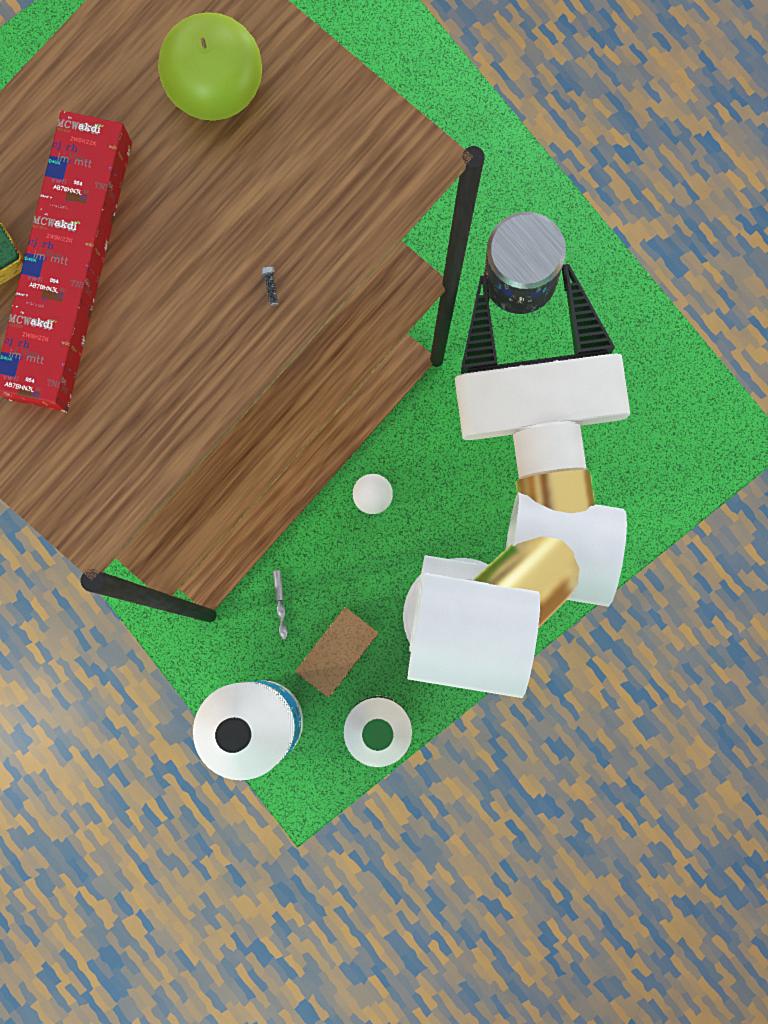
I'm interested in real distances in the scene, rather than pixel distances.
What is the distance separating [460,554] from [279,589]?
200 mm

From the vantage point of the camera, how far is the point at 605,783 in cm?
230.9

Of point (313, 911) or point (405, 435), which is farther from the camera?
point (313, 911)

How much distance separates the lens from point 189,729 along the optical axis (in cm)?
231.6

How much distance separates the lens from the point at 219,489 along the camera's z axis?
1242 millimetres

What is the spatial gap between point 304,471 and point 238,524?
0.301 feet

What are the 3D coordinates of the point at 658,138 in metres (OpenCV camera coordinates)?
(0.464, -0.631, 2.424)

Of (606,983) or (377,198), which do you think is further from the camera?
(606,983)

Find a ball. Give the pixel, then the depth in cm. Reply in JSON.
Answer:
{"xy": [372, 493], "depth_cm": 152.3}

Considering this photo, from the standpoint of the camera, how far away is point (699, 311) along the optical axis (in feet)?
7.85

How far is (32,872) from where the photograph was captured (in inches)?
90.23

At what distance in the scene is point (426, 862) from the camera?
2295 mm

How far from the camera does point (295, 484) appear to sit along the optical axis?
1559 mm

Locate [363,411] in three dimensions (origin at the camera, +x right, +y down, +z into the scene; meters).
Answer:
(-0.022, -0.110, 1.567)

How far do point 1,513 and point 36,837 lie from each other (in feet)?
1.73

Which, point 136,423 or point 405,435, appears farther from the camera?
point 405,435

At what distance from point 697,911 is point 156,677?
0.94 metres

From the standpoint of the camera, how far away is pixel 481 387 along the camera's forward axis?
4.488 ft
